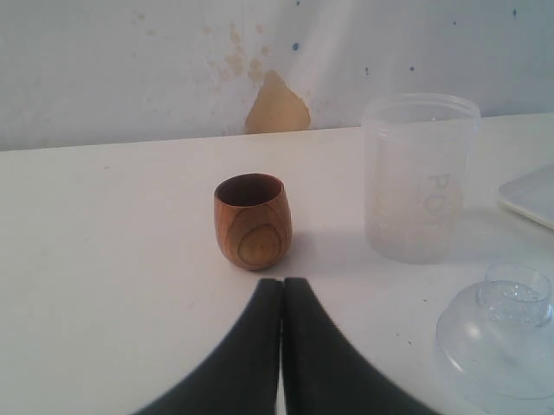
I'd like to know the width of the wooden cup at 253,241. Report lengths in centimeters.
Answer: 6.8
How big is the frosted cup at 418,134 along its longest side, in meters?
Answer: 0.161
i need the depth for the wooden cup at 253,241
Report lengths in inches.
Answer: 15.0
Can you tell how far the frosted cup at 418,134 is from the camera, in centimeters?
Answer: 34.8
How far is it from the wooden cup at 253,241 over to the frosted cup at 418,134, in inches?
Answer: 6.6
